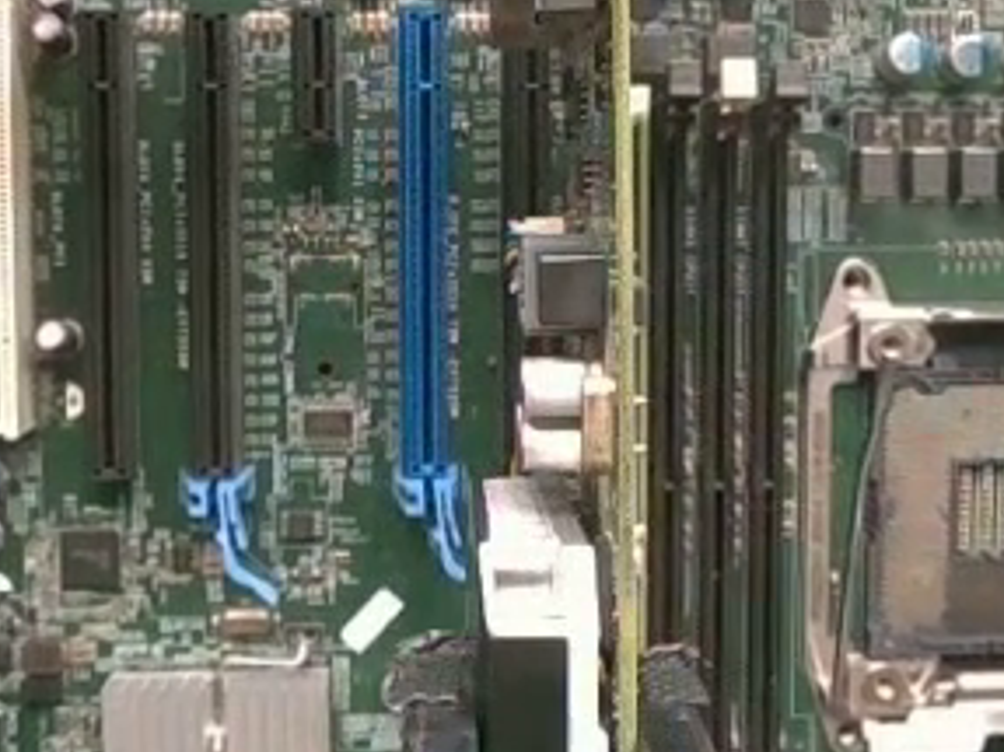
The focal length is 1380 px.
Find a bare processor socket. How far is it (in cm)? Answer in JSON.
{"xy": [984, 494], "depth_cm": 28.3}
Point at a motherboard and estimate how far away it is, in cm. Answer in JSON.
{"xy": [299, 302], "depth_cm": 27.3}
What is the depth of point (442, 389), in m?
0.271
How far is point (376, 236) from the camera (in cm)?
27.4
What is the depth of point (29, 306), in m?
0.266
